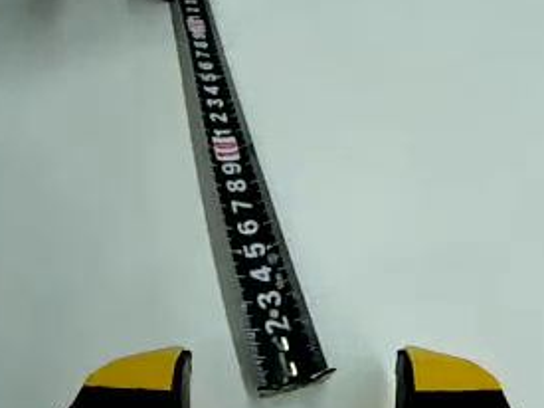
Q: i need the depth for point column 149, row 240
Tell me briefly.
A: Somewhere near 17.2 centimetres.
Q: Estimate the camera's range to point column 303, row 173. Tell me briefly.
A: Depth: 19.0 centimetres.
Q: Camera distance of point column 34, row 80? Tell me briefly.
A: About 22.3 centimetres.
